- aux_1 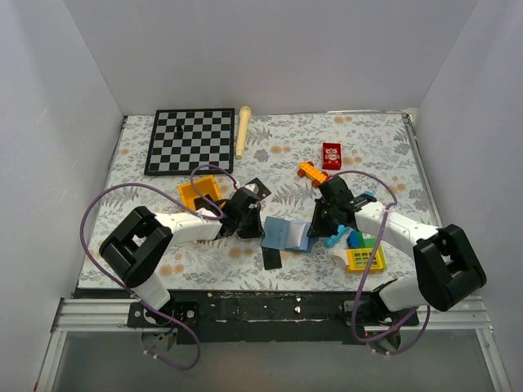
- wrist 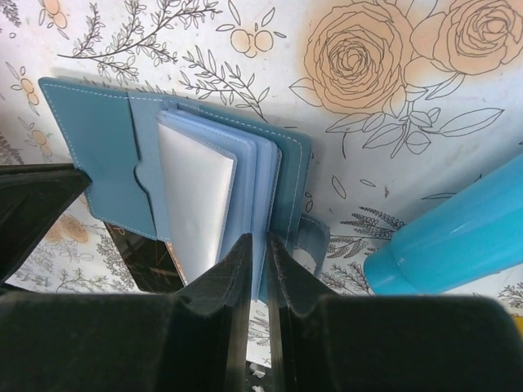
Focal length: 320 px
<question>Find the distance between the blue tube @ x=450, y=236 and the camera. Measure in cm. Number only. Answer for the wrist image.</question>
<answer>11.9</answer>
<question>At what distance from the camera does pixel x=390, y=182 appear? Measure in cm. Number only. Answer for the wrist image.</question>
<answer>14.3</answer>
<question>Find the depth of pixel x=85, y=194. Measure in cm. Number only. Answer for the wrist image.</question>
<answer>22.7</answer>
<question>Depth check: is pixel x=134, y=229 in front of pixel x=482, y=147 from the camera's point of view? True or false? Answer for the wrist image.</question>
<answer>false</answer>
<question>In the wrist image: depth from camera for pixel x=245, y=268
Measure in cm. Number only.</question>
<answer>11.4</answer>
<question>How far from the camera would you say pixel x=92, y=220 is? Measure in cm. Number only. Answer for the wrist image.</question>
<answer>24.8</answer>
